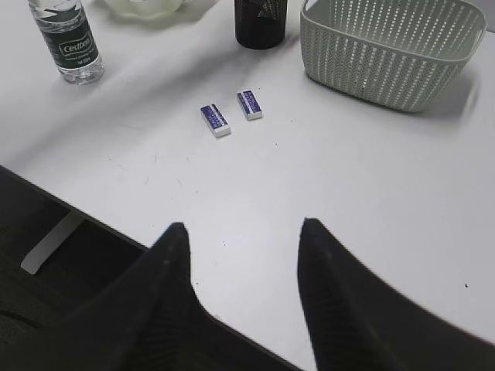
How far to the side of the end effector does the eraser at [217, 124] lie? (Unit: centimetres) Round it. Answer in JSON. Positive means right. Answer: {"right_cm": -3}
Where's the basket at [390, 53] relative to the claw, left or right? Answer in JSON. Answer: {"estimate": "right"}
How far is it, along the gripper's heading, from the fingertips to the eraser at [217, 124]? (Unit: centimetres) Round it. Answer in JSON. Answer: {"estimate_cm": 34}
